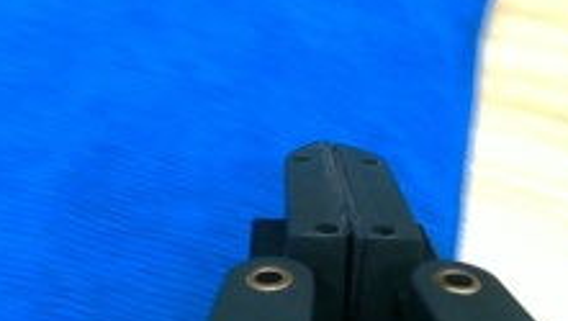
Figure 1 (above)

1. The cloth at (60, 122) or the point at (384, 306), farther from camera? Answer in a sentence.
Between the cloth at (60, 122) and the point at (384, 306), the object deeper in the scene is the cloth at (60, 122).
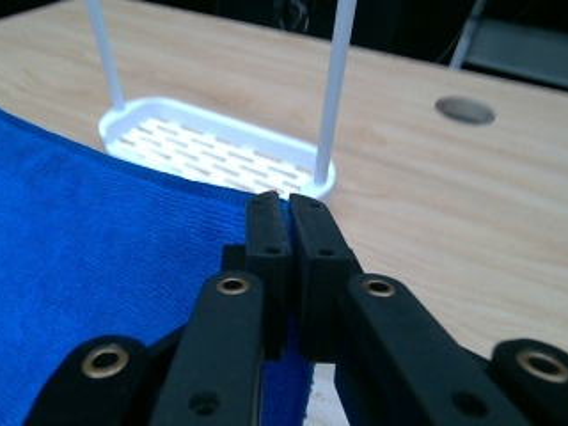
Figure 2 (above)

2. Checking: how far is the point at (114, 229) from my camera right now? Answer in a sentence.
The point at (114, 229) appears at a camera distance of 170 mm.
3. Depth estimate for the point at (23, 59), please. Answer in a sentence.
From the viewpoint of this photo, the point at (23, 59) is 382 mm away.
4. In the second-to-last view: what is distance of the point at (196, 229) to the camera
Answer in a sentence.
The point at (196, 229) appears at a camera distance of 140 mm.
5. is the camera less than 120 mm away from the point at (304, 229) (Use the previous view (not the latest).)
Yes
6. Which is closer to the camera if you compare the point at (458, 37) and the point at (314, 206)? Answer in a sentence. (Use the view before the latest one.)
Of the point at (458, 37) and the point at (314, 206), nearest the camera position is the point at (314, 206).
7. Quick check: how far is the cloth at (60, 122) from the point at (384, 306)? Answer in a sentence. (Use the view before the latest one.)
The vector from the cloth at (60, 122) to the point at (384, 306) has a length of 113 mm.
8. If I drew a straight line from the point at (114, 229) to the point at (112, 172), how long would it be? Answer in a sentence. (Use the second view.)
The vector from the point at (114, 229) to the point at (112, 172) has a length of 30 mm.
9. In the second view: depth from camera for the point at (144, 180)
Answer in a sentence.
The depth of the point at (144, 180) is 175 mm.
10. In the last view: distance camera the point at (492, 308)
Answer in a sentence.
From the lens, the point at (492, 308) is about 200 mm away.
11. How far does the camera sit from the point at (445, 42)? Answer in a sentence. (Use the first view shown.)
The camera sees the point at (445, 42) at a depth of 174 mm.
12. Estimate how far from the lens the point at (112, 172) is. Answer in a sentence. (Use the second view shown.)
Judging by eye, the point at (112, 172) is 180 mm from the camera.
